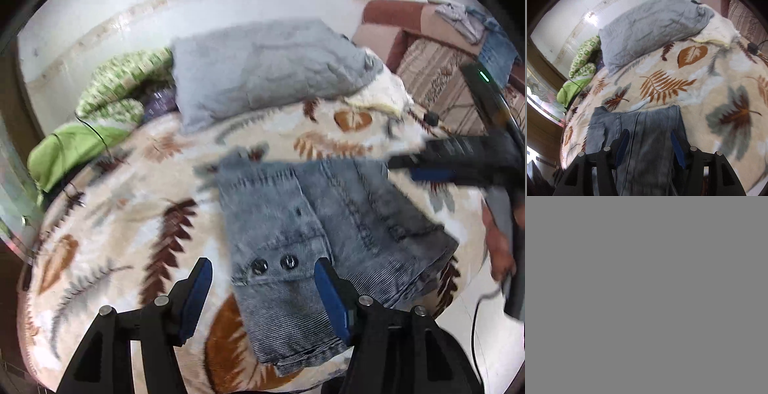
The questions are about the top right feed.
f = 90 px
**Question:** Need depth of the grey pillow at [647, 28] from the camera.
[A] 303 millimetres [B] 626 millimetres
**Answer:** [A]

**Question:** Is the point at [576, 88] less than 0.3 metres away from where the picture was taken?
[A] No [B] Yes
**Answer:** [A]

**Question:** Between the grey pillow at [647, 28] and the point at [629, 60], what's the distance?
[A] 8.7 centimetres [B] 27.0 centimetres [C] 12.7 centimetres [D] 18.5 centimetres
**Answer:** [D]

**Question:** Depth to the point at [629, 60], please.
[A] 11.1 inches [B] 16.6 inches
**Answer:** [B]

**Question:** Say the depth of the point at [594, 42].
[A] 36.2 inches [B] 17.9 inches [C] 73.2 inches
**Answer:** [B]

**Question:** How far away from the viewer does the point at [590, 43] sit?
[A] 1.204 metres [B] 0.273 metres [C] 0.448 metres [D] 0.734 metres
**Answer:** [C]

